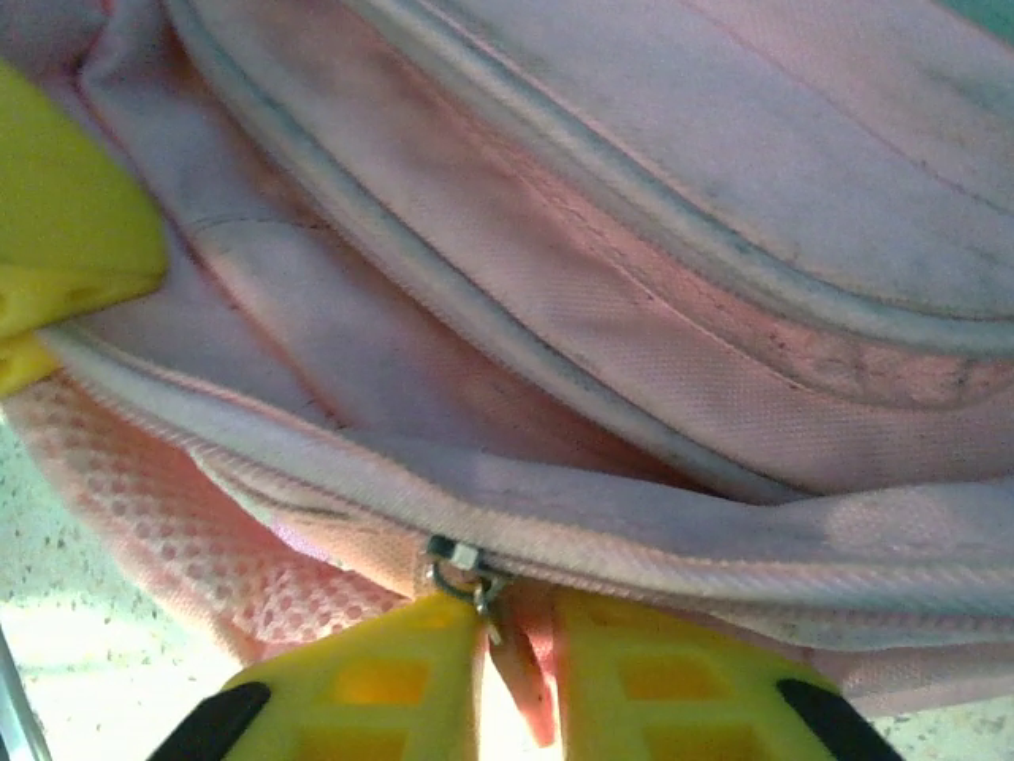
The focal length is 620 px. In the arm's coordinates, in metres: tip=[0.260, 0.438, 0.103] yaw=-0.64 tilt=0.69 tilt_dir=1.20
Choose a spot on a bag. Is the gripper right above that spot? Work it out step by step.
Bag: at (625, 302)
Going straight down, the gripper lands at: (518, 617)
Gap right in the image ≈ 0.018 m
Gap up in the image ≈ 0.047 m
Image right, in the arm's axes = (cos(yaw), sin(yaw)) = (cos(-0.64), sin(-0.64)) = (0.802, -0.597)
Image up, in the arm's axes = (-sin(yaw), cos(yaw)) = (0.597, 0.802)
Move = gap right * image right + gap up * image up = 0.018 * (0.802, -0.597) + 0.047 * (0.597, 0.802) = (0.042, 0.027) m
New position = tip + move = (0.260, 0.438) + (0.042, 0.027) = (0.302, 0.465) m
Length of the move = sqrt(0.042^2 + 0.027^2) = 0.050 m
Lined up (within 0.02 m)? 0.050 >= 0.02, so no
